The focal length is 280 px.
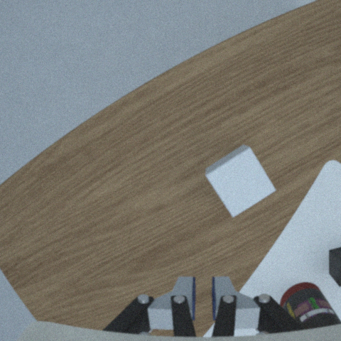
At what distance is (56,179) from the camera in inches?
12.32

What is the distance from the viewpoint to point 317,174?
0.895 feet

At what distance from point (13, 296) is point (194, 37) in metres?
1.330

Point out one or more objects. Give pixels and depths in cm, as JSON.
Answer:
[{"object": "block", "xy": [239, 179], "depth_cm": 23.9}]

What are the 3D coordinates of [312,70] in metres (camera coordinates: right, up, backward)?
(0.148, 0.107, -0.258)

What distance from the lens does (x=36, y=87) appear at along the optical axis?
93.2cm

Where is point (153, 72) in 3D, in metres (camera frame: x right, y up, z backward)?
(-0.061, 0.316, -0.870)

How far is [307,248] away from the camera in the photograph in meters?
0.285

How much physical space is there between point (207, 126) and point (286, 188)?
0.352ft

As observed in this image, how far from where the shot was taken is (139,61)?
0.871m

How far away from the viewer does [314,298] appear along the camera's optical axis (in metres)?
0.254

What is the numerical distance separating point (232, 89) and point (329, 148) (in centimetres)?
12.3

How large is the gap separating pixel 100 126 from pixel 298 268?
276 mm

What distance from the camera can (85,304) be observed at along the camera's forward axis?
335 mm

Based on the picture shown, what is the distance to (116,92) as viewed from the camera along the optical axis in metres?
0.895
